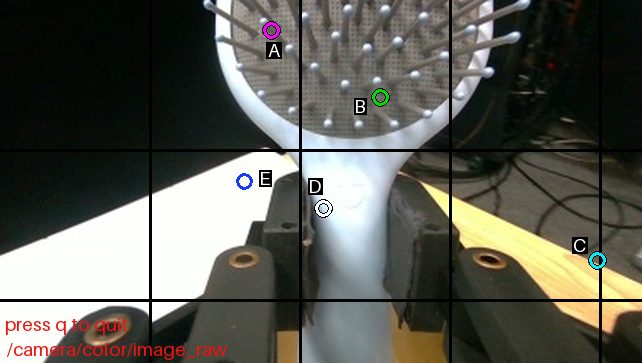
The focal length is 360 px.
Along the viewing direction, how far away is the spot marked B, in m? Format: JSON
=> {"estimate_m": 0.087}
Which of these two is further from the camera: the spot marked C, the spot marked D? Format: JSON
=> {"estimate": "spot marked C"}
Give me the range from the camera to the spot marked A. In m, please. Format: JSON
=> {"estimate_m": 0.082}
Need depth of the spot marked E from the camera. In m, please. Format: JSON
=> {"estimate_m": 0.395}
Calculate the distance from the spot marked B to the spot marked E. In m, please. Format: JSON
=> {"estimate_m": 0.323}
